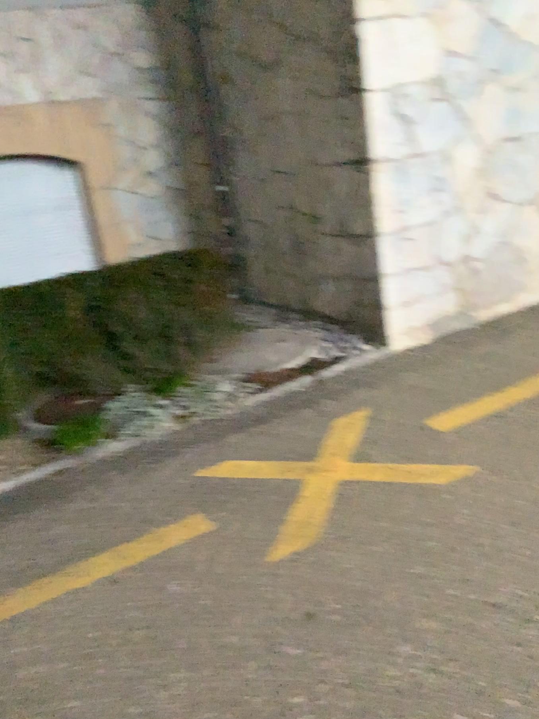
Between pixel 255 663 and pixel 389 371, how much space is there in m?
2.20

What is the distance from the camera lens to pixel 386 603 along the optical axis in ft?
6.63

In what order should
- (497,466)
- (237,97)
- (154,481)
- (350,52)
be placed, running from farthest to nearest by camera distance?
(237,97), (350,52), (154,481), (497,466)

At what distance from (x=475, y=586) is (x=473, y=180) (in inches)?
108

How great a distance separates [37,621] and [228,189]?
142 inches

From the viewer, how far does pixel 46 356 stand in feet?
12.7

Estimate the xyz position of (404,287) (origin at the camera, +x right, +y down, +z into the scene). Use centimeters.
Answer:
(86, -46, 405)

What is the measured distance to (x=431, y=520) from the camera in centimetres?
238

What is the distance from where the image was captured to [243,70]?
434 centimetres

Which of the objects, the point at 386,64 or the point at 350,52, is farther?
the point at 350,52

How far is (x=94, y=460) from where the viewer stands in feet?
10.6

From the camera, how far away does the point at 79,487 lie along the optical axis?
3047 mm

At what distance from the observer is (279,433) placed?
129 inches

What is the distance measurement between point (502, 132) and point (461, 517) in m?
2.66

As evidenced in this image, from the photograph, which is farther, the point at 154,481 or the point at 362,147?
the point at 362,147

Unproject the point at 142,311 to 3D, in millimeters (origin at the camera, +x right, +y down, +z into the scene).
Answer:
(-878, -330, 4347)

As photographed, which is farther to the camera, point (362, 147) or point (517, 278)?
point (517, 278)

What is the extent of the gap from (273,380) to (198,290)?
1.05m

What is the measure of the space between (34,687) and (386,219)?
10.3 feet

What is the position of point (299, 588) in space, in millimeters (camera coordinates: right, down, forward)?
(104, 778, 2143)

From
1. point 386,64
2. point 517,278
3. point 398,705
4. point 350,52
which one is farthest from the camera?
point 517,278

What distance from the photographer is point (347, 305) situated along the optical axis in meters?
4.28

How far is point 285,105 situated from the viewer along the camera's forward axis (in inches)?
158
